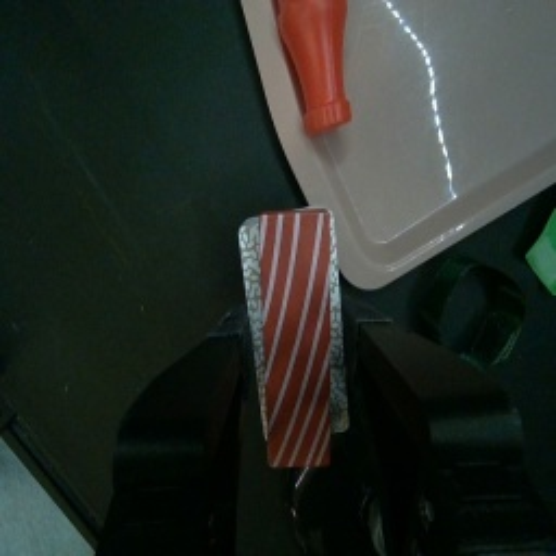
What's the distance from my viewpoint to the pink board at column 468, row 153? Report lengths in centimetres.

approx. 20.8 centimetres

